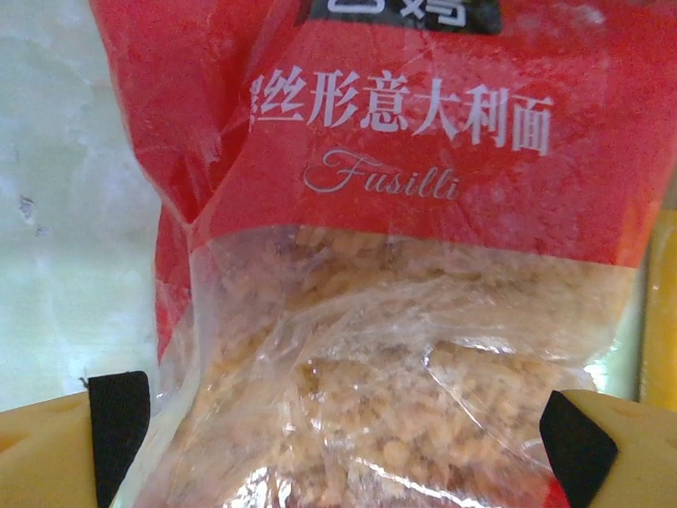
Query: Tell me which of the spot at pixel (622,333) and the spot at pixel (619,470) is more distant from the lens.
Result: the spot at pixel (622,333)
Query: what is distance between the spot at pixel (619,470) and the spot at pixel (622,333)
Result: 103 millimetres
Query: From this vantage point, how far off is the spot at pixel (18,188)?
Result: 147 millimetres
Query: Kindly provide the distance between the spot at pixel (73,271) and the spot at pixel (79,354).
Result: 33 millimetres
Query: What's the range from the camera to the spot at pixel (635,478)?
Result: 69 millimetres
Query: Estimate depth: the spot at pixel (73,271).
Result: 153 millimetres
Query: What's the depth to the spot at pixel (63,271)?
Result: 153 millimetres
